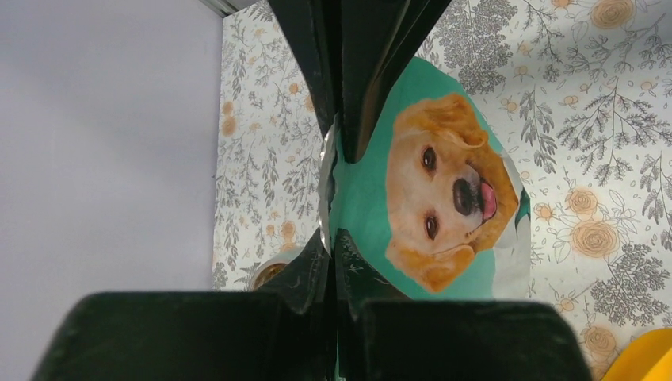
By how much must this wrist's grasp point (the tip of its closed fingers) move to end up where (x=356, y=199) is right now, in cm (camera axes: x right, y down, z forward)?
(1.1, -1.6, 0.8)

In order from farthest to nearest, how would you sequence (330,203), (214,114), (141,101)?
(214,114), (141,101), (330,203)

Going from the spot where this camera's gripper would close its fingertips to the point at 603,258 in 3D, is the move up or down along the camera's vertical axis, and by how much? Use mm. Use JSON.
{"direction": "down", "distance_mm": 50}

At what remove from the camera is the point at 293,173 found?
1.908ft

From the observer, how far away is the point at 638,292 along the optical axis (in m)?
0.344

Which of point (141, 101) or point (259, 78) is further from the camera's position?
point (259, 78)

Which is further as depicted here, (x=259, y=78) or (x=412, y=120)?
(x=259, y=78)

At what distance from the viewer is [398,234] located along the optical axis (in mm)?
176

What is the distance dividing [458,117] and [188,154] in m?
0.554

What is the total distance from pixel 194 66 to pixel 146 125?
0.172 m

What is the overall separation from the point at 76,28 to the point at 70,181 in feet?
0.723

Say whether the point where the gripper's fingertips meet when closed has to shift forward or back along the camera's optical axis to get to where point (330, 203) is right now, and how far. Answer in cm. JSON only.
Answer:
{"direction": "back", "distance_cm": 3.0}

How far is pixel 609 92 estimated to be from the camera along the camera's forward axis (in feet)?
1.241

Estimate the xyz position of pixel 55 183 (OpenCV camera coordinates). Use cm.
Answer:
(-37.2, -1.4, 44.4)

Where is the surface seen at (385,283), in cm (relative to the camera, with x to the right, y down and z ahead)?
(1.2, 2.3, 8.8)

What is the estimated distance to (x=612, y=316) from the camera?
351 millimetres

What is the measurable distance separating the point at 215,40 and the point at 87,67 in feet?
0.940

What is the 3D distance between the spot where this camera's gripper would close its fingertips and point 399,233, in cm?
4.4

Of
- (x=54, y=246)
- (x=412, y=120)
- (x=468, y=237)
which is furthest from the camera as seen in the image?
(x=54, y=246)

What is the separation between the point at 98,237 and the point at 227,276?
0.714 ft

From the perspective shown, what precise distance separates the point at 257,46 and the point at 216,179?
27.4 cm

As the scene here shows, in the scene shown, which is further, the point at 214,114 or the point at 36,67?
the point at 214,114

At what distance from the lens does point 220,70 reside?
2.353 feet

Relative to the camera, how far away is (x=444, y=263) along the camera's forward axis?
19.6 cm

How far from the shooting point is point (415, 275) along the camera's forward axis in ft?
0.602

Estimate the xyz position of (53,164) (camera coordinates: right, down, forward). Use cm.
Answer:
(-37.4, -3.9, 44.3)

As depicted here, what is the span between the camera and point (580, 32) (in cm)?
40.1
